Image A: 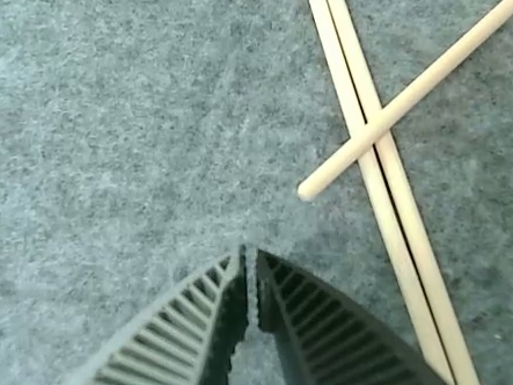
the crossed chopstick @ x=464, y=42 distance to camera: 16.4cm
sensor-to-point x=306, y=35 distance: 16.8cm
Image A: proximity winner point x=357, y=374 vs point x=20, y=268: point x=357, y=374
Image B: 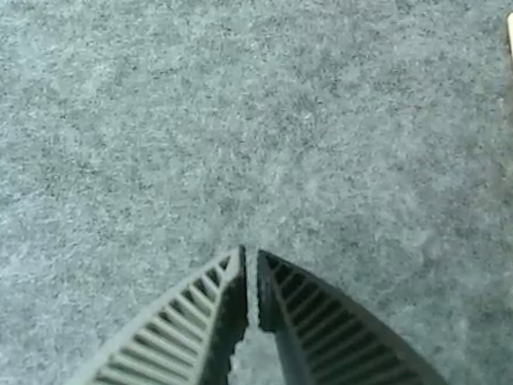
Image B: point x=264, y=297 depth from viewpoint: 12.2cm
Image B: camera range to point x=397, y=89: 18.9cm
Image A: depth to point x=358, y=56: 16.2cm
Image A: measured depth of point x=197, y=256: 15.4cm
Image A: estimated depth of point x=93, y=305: 15.2cm
